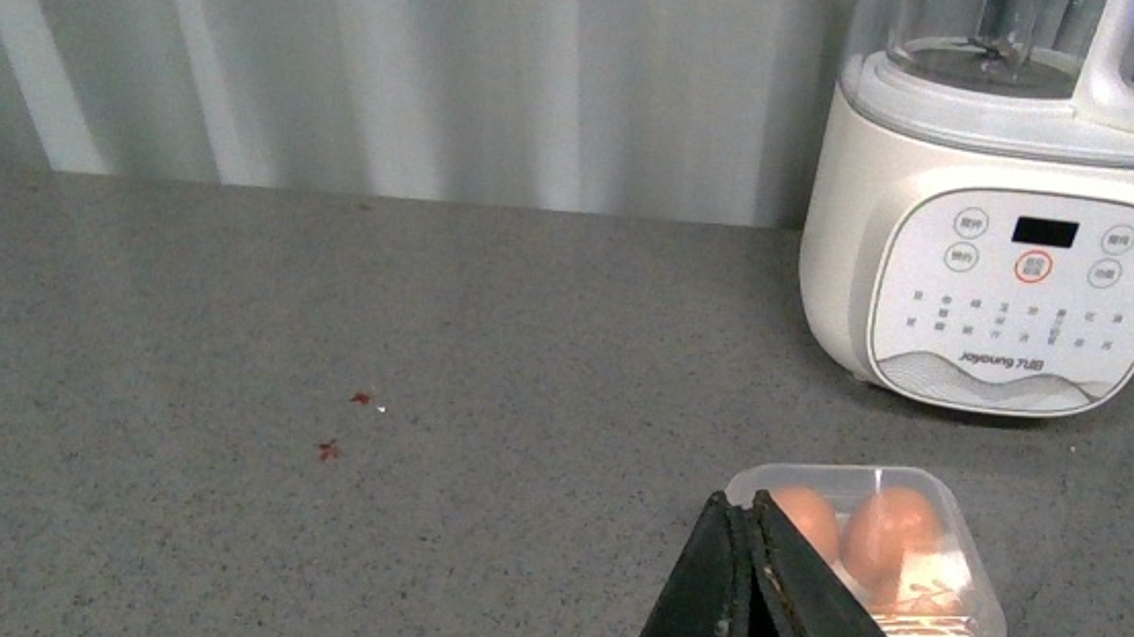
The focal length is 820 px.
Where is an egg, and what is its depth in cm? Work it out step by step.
Location: (803, 502)
Edges: (786, 485), (838, 546)
Size in the image = √((838 − 786)² + (546 − 485)²) = 80 px
True size ≈ 3.3 cm
Distance from the camera = focal length × true size ÷ size in the image = 820 × 3.3 ÷ 80 = 33.8 cm
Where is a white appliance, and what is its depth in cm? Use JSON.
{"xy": [1016, 164], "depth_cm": 39.8}
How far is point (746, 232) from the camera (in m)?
0.726
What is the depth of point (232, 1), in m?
0.627
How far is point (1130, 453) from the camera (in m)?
0.483
